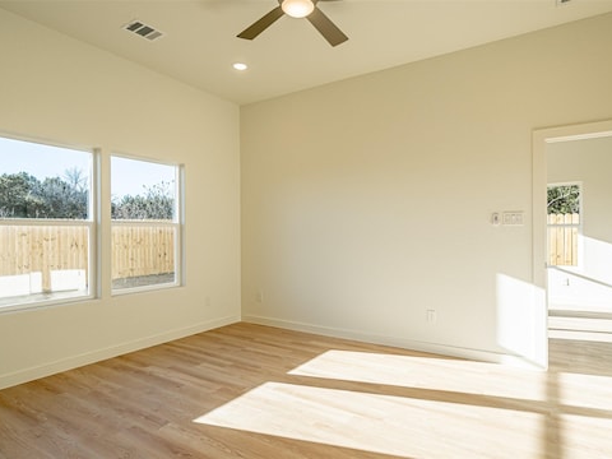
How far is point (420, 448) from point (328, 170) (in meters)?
3.25

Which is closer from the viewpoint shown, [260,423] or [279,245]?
[260,423]

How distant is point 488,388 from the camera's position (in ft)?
9.69

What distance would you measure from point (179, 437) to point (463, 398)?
6.60 feet

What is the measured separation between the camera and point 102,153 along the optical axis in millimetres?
3897

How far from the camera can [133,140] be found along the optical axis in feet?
13.6

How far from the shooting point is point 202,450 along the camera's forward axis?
2.20 m

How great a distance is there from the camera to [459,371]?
3.33 metres

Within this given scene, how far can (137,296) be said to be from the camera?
4.20 metres

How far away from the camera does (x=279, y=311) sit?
5083mm

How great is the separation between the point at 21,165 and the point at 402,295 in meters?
3.84

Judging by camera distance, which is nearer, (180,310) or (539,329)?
(539,329)

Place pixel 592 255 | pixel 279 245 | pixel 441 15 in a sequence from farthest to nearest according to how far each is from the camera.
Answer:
1. pixel 592 255
2. pixel 279 245
3. pixel 441 15

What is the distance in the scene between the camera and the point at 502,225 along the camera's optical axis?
354 centimetres

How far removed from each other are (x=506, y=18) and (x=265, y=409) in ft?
12.2

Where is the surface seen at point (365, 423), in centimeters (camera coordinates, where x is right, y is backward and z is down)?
(39, -244, 127)

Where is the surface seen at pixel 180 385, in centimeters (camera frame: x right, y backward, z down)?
(-103, -314, 129)

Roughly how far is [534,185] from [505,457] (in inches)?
92.7

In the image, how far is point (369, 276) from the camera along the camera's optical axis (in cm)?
435

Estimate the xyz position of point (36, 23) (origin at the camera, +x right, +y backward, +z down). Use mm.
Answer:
(-2350, -3401, -1801)

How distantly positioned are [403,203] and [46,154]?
353 cm

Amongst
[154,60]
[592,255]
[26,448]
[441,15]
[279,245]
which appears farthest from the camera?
[592,255]
